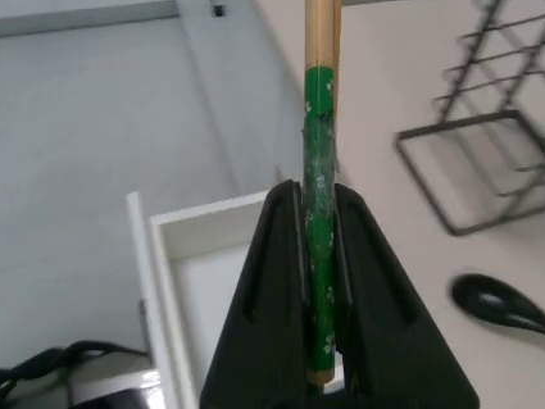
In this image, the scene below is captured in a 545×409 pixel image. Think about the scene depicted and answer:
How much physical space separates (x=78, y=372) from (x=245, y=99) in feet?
2.114

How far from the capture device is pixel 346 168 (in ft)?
1.349

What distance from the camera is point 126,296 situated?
45.33 inches

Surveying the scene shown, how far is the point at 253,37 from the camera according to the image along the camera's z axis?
2.198 feet

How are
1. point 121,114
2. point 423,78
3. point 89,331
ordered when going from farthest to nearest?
1. point 121,114
2. point 89,331
3. point 423,78

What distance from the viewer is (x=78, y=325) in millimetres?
1116

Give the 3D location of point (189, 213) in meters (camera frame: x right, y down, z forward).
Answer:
(-0.136, 0.014, 0.690)

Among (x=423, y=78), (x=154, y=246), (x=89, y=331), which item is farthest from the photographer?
(x=89, y=331)

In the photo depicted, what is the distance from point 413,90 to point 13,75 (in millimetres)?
1621

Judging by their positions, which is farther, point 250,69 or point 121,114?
point 121,114

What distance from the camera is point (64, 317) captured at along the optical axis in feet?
3.697

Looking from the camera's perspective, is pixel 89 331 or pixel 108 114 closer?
pixel 89 331

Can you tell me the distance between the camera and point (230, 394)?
0.069 meters

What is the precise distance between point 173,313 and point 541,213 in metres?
0.481

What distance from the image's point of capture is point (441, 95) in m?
0.487

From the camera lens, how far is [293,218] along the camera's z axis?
110 mm

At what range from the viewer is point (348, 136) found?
0.434 meters

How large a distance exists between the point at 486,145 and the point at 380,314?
0.426 metres

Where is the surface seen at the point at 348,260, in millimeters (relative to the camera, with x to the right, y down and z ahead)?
(18, 13, 99)

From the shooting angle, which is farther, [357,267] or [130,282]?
[130,282]

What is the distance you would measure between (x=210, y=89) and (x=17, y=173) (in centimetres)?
68.9

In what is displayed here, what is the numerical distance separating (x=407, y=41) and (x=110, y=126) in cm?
117.6

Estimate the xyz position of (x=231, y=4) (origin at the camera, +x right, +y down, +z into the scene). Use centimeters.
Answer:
(-7.4, -36.0, 75.6)
